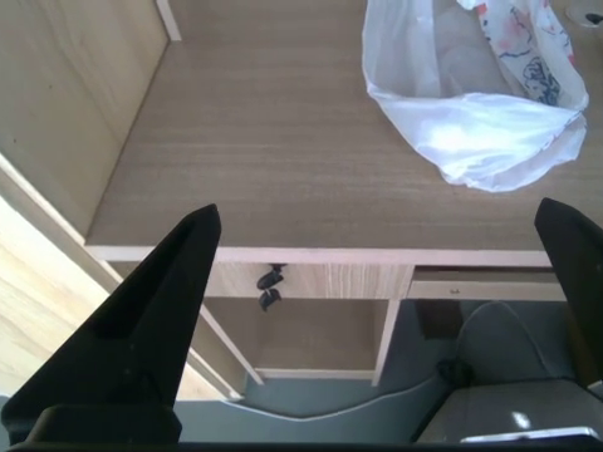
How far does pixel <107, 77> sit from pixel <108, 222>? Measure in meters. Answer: 0.15
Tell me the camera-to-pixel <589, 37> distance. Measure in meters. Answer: 0.54
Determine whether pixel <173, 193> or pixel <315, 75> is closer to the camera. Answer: pixel <173, 193>
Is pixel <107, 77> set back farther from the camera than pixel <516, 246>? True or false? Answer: True
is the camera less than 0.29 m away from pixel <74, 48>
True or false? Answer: False
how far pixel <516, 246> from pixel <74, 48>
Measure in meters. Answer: 0.43
